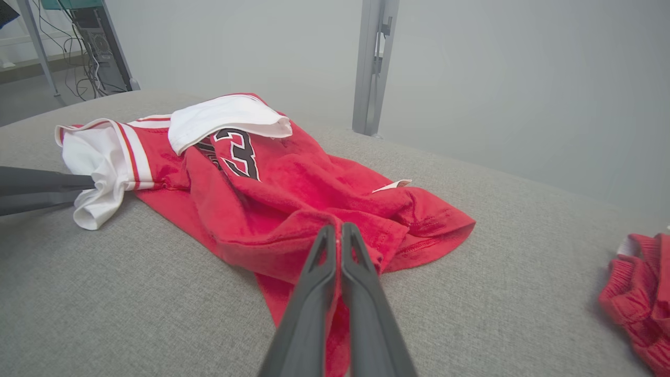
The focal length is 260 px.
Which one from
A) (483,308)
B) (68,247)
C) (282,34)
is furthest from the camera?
(282,34)

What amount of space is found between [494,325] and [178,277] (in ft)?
0.697

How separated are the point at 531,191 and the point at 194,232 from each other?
35.1 cm

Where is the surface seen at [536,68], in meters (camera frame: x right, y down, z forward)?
(0.372, -0.258, 0.462)

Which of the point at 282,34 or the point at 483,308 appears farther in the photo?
the point at 282,34

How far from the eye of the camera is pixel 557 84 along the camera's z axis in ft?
1.508

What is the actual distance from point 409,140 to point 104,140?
589 millimetres

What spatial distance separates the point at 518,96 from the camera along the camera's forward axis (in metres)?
0.498

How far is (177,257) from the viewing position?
0.191 metres

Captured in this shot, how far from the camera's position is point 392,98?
61.4cm

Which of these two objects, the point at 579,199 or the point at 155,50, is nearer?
the point at 579,199

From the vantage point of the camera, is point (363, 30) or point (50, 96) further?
point (50, 96)

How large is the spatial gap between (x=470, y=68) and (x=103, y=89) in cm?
171.5

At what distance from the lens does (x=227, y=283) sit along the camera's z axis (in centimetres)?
17.7

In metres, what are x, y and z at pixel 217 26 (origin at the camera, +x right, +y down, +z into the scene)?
(-0.325, -0.507, 0.709)

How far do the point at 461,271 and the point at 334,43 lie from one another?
1.966 feet

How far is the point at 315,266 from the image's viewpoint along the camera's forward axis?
0.261 feet

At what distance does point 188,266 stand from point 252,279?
48 millimetres

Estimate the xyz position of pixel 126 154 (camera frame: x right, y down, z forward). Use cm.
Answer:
(-18.3, -4.9, 22.5)

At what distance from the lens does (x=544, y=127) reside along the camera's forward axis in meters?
0.504

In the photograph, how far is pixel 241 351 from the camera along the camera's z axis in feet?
0.483

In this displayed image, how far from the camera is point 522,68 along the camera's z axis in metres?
0.471

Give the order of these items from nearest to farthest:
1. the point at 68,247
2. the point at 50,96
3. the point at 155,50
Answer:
1. the point at 68,247
2. the point at 155,50
3. the point at 50,96
